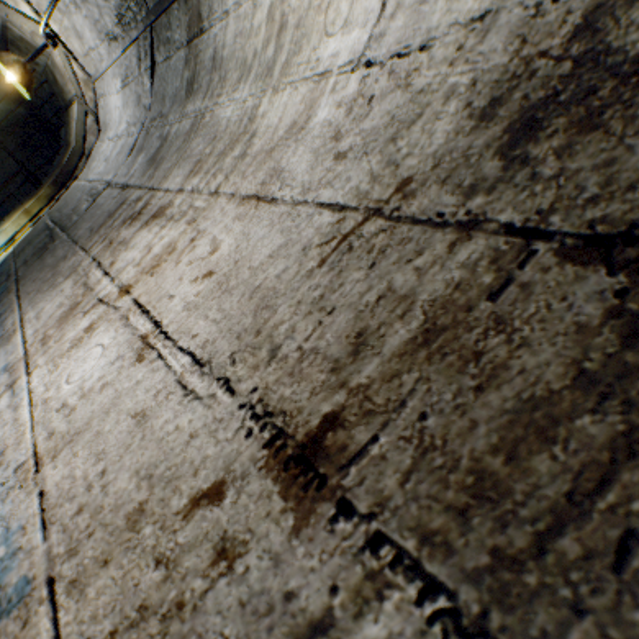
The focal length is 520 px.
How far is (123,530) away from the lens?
61cm

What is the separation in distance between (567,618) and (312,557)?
0.66 feet

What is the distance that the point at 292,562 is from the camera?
0.45 m

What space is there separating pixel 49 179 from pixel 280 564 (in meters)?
6.53

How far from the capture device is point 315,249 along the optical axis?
832mm

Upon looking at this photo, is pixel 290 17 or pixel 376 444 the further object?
pixel 290 17

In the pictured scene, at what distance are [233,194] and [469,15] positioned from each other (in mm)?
612

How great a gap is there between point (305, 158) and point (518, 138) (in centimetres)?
50

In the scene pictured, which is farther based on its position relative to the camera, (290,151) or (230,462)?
(290,151)

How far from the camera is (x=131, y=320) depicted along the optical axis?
3.68ft

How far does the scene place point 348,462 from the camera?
0.50m

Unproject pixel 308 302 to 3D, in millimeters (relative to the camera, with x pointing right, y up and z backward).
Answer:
(-18, 22, -741)

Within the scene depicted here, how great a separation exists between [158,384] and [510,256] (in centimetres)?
56

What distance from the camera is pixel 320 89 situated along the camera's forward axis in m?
1.19

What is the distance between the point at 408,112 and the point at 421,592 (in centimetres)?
74

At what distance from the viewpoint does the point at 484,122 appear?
73 centimetres

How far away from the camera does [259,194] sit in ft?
3.76

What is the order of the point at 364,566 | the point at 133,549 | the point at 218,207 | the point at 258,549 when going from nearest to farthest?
the point at 364,566 → the point at 258,549 → the point at 133,549 → the point at 218,207

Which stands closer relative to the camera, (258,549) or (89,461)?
(258,549)

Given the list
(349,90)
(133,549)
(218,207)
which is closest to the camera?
(133,549)

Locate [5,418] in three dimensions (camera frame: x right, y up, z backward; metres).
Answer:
(-0.74, -0.23, -1.15)

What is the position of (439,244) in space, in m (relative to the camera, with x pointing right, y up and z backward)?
(0.14, 0.09, -0.65)

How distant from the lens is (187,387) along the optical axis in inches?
30.5
